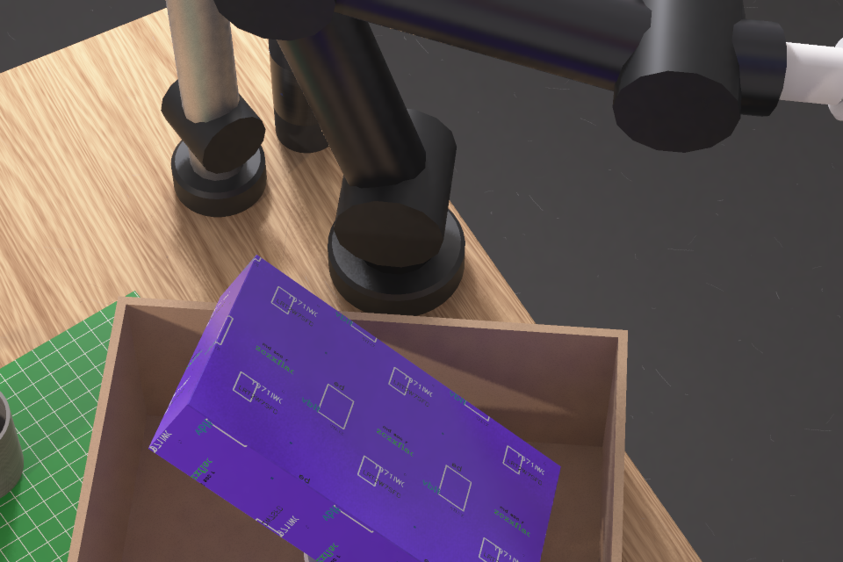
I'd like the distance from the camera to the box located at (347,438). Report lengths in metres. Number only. 1.54
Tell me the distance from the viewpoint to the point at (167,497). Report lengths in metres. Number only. 1.78
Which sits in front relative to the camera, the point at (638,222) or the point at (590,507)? point at (590,507)
